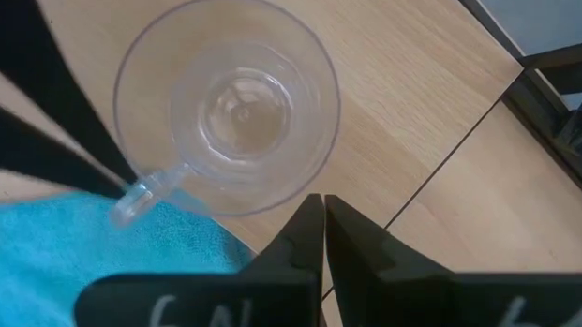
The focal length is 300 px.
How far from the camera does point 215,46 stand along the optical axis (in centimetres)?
17.7

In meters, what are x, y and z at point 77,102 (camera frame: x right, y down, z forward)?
(-0.065, -0.019, 0.091)

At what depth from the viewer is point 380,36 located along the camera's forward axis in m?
0.184

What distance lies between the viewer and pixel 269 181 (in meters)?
0.194

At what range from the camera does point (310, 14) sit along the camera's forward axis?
179 millimetres

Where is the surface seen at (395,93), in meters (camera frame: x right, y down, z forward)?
(0.066, -0.044, 0.190)

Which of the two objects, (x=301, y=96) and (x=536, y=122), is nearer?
(x=301, y=96)

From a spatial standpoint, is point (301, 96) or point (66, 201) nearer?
point (301, 96)

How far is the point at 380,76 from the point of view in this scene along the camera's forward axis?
0.187m

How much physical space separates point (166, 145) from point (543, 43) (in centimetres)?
30.3

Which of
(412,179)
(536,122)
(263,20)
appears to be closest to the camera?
(263,20)

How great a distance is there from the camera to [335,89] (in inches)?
7.35

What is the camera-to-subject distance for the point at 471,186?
245mm

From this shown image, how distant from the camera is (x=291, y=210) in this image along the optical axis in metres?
0.198

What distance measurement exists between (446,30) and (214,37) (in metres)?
0.142

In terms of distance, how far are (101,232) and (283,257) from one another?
8.16 inches

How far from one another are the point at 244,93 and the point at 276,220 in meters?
0.083

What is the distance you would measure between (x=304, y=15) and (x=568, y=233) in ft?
0.930

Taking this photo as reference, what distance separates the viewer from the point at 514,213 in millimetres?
251

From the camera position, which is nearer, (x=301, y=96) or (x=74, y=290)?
(x=301, y=96)

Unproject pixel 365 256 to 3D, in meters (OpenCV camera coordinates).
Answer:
(0.016, 0.019, 0.063)

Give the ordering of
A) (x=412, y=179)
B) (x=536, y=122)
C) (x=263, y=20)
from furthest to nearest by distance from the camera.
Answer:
(x=536, y=122) > (x=412, y=179) > (x=263, y=20)
